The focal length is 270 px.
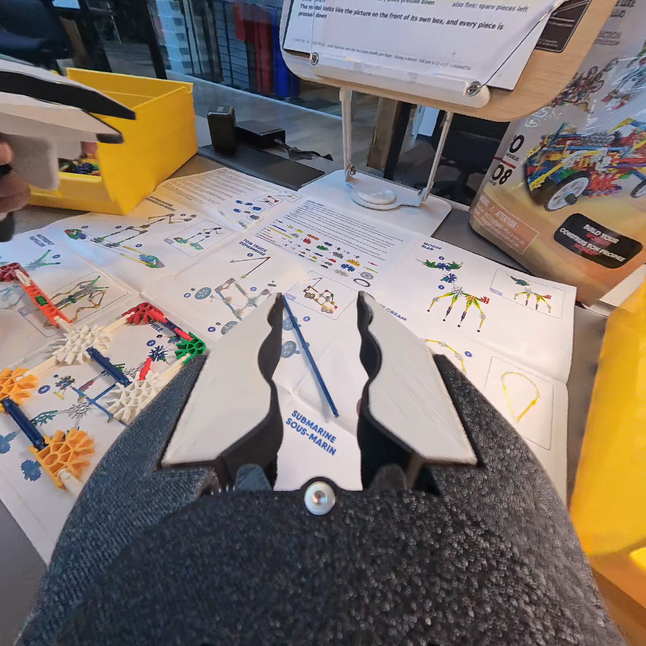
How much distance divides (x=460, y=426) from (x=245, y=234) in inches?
13.67

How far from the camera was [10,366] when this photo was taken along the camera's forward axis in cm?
20.6

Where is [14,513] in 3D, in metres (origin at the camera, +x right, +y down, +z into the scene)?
(-0.170, 0.105, 0.149)

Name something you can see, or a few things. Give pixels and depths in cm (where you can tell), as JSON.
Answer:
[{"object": "thin blue rod", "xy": [309, 356], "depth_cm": 23.0}, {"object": "black adapter", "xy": [223, 129], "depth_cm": 53.1}, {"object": "sheet", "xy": [437, 349]}]

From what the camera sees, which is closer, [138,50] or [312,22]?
[312,22]

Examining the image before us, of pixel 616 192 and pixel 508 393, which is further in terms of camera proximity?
pixel 616 192

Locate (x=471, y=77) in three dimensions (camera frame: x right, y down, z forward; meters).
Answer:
(0.150, -0.248, 0.274)

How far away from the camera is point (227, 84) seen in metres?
4.435

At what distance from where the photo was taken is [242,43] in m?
3.947

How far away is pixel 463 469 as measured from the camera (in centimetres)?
6.1

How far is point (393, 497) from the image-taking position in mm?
52

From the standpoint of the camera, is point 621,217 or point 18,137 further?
point 621,217

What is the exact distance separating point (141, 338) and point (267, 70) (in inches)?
211.55

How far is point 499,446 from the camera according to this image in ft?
0.213

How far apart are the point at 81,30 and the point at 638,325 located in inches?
181.11

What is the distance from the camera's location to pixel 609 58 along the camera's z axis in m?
0.270

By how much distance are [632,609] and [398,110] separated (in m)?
2.735

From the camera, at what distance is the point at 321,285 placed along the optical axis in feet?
0.976
